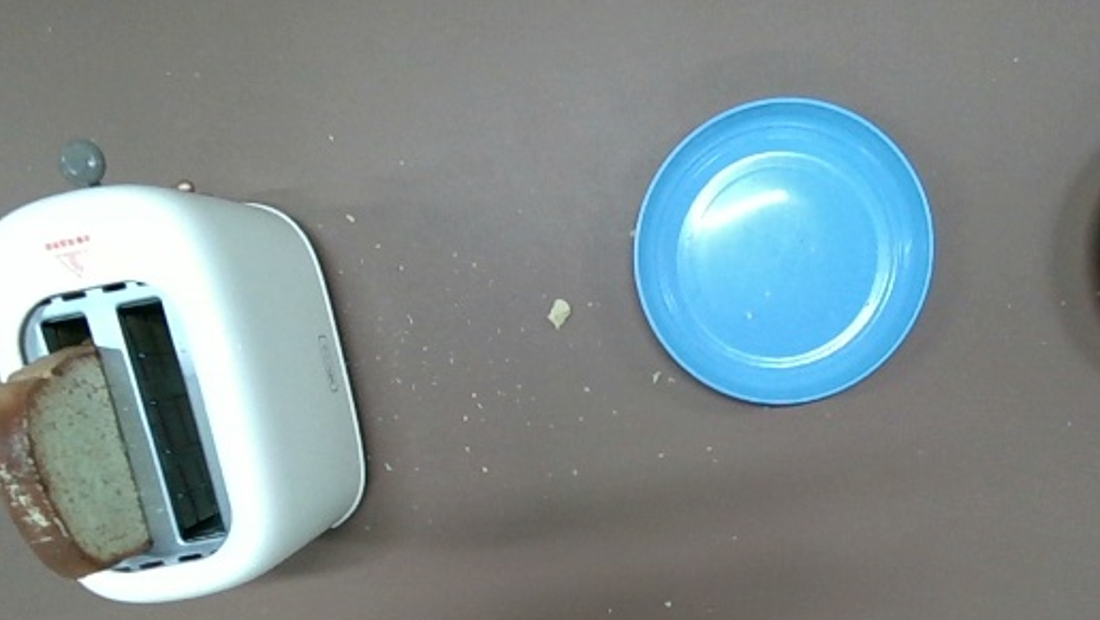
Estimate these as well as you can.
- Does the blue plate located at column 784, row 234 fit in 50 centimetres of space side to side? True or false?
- true
